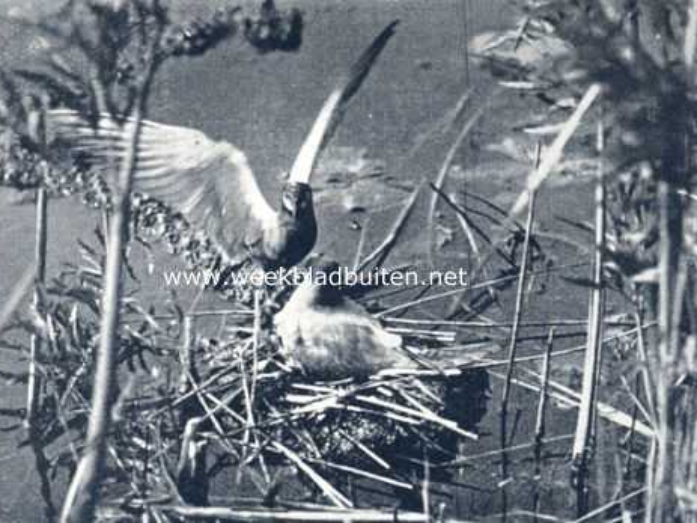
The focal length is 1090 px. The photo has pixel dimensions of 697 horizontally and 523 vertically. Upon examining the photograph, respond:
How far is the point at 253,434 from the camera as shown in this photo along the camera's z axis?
363 cm

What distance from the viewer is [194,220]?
379cm

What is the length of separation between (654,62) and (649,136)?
0.24 m

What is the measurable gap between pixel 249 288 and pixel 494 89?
1.08 metres

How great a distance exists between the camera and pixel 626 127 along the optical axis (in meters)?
3.19

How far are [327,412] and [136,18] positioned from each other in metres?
1.51

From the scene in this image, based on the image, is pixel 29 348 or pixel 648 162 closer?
pixel 648 162

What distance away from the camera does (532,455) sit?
3622 millimetres

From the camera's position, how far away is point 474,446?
11.9ft

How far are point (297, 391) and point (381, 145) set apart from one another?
886 millimetres

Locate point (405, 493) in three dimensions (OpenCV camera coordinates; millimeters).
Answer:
(187, 759, 3581)

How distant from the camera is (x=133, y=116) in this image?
3.77m

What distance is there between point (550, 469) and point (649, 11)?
148 centimetres

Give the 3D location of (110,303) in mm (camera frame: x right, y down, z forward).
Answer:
(-806, 143, 3682)

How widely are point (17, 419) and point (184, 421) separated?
60cm

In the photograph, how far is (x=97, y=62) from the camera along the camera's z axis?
3.78 meters

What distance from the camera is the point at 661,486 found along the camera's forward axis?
303 centimetres

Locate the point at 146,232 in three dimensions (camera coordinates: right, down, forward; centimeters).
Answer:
(-70, -10, 379)

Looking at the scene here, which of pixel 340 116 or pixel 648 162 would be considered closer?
pixel 648 162

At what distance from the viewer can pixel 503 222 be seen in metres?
3.67
